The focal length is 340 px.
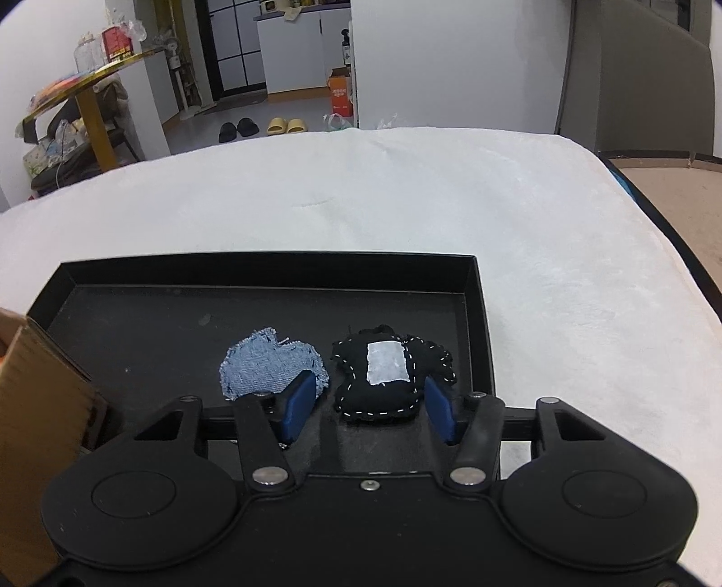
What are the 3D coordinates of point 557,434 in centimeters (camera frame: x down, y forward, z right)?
(3.3, 6.7, 4.5)

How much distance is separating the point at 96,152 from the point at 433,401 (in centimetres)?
129.6

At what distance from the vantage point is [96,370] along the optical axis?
0.196 m

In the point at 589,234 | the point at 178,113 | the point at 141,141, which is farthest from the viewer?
the point at 178,113

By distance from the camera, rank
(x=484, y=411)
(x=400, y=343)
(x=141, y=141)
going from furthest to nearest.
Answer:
(x=141, y=141) → (x=400, y=343) → (x=484, y=411)

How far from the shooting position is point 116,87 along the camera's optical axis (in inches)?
37.16

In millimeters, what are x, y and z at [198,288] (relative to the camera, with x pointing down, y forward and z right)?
(-7, 243, -135)

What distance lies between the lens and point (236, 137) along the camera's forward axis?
1.705m

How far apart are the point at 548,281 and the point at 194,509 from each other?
258mm

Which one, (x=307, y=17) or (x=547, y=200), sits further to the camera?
(x=307, y=17)

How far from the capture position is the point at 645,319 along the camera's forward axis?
0.197 meters

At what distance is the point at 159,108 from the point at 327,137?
2.563 metres

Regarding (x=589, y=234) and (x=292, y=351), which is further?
(x=589, y=234)

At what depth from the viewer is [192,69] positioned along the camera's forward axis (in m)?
2.163

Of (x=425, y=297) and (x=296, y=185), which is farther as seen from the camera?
(x=296, y=185)

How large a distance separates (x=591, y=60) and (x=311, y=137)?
1.140 m

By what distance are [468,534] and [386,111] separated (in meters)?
1.423

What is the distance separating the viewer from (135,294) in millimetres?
246

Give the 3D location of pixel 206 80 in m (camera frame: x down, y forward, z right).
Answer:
(-1.935, 2.302, -1.451)

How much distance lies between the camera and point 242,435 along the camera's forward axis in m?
0.070

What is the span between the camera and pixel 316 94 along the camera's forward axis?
82.93 inches

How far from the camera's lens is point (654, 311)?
20.1 cm

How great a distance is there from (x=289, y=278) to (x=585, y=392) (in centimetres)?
20.9
